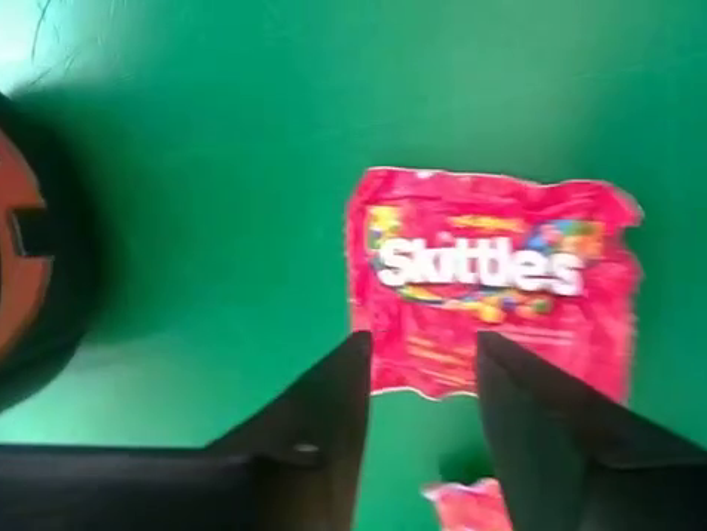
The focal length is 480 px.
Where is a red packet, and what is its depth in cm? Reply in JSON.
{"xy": [485, 251], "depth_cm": 12.7}
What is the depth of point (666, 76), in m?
0.110
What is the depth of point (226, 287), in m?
0.184
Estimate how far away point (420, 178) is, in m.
0.135
